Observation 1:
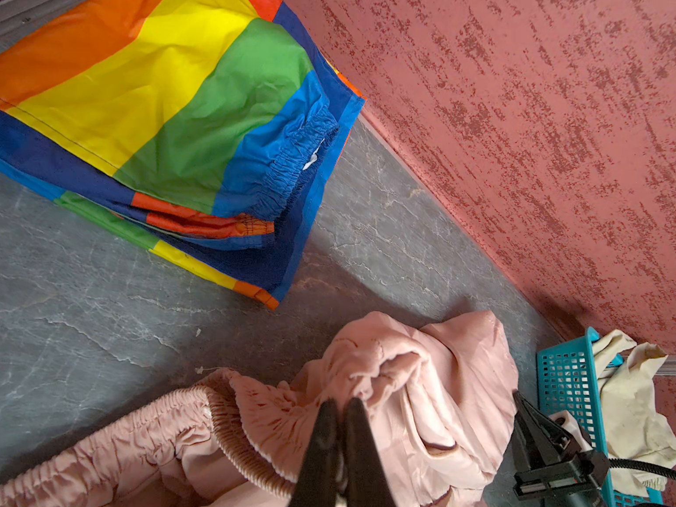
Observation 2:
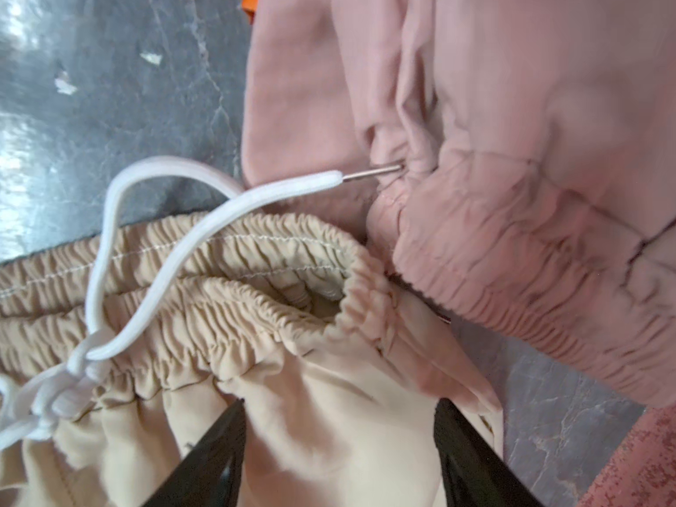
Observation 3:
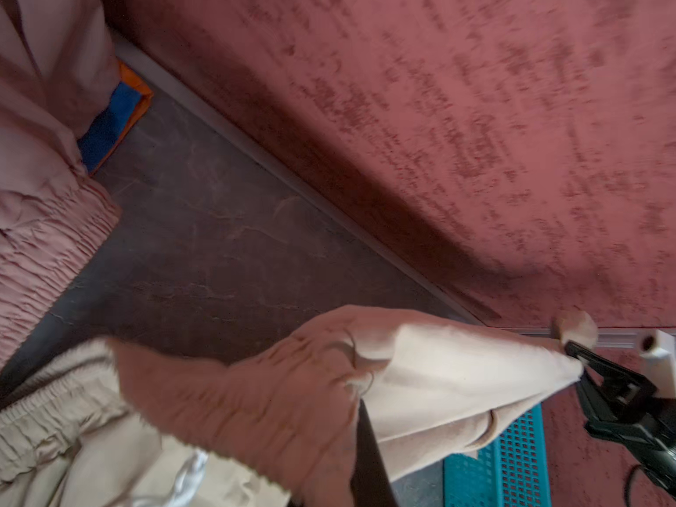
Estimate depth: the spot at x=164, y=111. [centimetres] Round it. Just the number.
28
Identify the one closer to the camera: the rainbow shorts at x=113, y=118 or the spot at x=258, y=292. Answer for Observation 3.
rainbow shorts at x=113, y=118
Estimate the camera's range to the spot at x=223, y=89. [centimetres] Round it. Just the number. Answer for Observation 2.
11
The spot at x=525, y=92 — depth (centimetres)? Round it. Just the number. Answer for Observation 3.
24
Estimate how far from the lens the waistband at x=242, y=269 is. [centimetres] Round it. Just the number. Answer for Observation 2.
11
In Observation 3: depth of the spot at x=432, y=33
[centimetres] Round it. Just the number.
22
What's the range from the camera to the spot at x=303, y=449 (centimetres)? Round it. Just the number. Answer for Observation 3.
7
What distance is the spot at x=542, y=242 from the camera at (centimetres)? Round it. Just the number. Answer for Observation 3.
42
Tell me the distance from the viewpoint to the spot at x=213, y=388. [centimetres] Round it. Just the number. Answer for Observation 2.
13
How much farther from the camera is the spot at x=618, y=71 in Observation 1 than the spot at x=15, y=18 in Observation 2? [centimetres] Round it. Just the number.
25
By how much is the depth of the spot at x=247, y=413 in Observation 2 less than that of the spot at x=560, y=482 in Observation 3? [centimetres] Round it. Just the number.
51
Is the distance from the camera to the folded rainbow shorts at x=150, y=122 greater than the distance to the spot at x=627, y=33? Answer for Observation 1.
nope
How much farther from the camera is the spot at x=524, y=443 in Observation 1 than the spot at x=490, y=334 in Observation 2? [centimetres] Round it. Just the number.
21
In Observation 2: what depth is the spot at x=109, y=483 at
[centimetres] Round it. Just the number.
13
